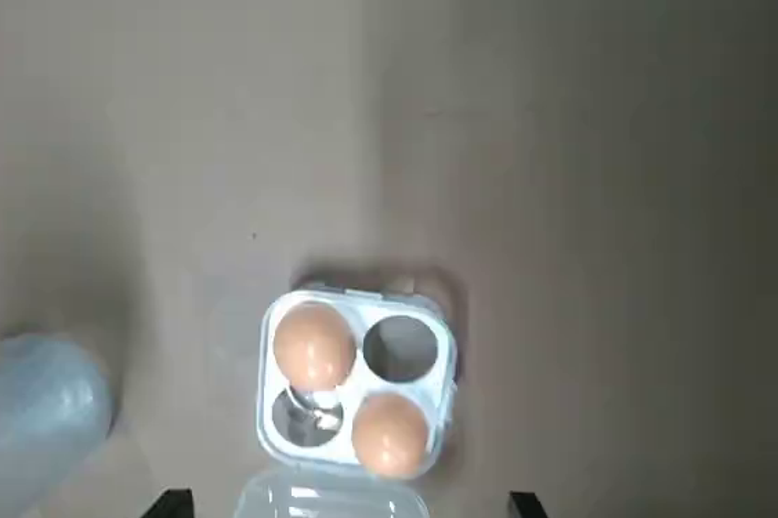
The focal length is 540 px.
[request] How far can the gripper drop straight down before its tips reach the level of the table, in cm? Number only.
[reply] 16.9
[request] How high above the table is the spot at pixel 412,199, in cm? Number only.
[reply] 0.0
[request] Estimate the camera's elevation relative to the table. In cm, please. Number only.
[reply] 30.2
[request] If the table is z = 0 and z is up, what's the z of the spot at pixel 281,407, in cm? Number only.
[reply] 2.1
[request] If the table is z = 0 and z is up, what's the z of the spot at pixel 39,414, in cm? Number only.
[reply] 5.6
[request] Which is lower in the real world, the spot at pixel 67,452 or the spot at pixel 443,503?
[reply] spot at pixel 443,503
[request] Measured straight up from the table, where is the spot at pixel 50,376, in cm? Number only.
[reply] 3.4
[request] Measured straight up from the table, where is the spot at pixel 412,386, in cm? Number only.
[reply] 2.7
